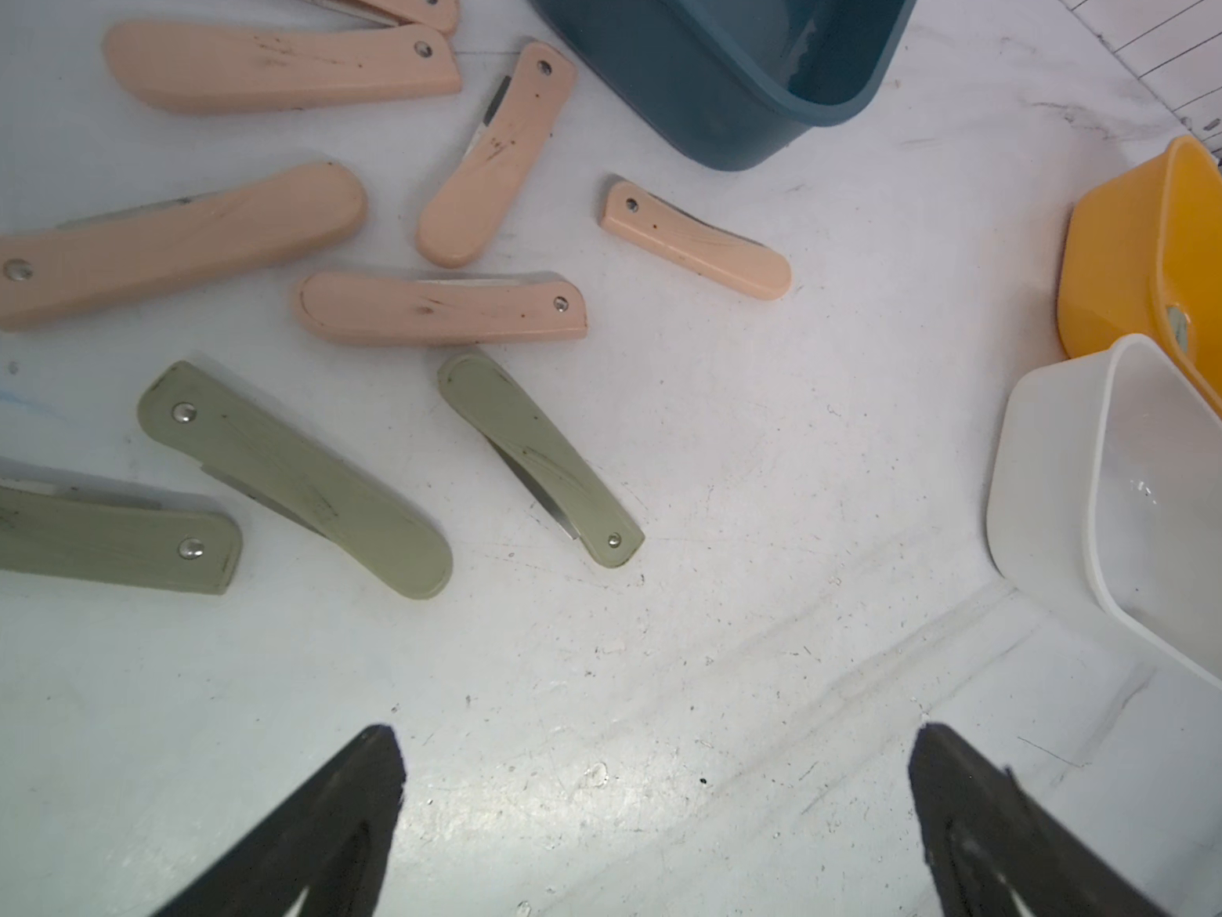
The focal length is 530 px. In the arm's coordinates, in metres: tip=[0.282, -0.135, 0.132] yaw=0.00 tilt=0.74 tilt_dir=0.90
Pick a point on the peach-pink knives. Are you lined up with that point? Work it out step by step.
Peach-pink knives: at (164, 244)
Going straight down, the gripper lands at: (488, 618)
Offset right in the image: about -0.097 m
Offset up in the image: about 0.111 m
Image right, in the arm's axes = (cos(yaw), sin(yaw)) = (cos(0.00), sin(0.00)) = (1.000, 0.000)
Image up, in the arm's axes = (-sin(yaw), cos(yaw)) = (0.000, 1.000)
Move = offset right * image right + offset up * image up = -0.097 * (1.000, 0.000) + 0.111 * (0.000, 1.000) = (-0.097, 0.111) m
Target = tip + move = (0.282, -0.135) + (-0.097, 0.111) = (0.185, -0.024) m
Distance to move = sqrt((-0.097)^2 + 0.111^2) = 0.147 m
Lined up (within 0.02 m)? 0.147 >= 0.02, so no
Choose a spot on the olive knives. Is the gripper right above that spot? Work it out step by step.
Olive knives: at (297, 468)
Going straight down, the gripper lands at: (488, 618)
Offset right in the image: about -0.062 m
Offset up in the image: about 0.051 m
Image right, in the arm's axes = (cos(yaw), sin(yaw)) = (cos(0.00), sin(0.00)) = (1.000, 0.000)
Image up, in the arm's axes = (-sin(yaw), cos(yaw)) = (0.000, 1.000)
Move = offset right * image right + offset up * image up = -0.062 * (1.000, 0.000) + 0.051 * (0.000, 1.000) = (-0.062, 0.051) m
Target = tip + move = (0.282, -0.135) + (-0.062, 0.051) = (0.220, -0.084) m
Distance to move = sqrt((-0.062)^2 + 0.051^2) = 0.080 m
Lined up (within 0.02 m)? 0.080 >= 0.02, so no
